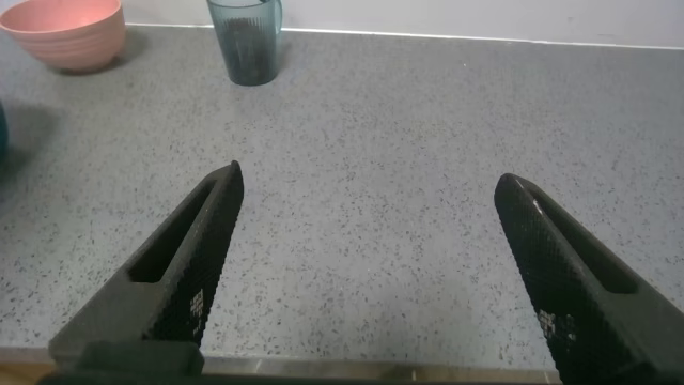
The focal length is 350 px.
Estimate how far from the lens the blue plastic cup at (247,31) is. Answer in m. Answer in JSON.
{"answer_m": 0.431}
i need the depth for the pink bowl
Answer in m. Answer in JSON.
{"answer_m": 0.440}
